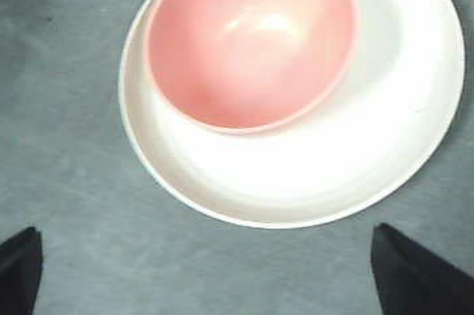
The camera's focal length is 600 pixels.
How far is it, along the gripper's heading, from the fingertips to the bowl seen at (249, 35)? 28.5 cm
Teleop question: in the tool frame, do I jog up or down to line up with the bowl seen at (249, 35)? Down
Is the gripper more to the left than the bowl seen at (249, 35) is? Yep
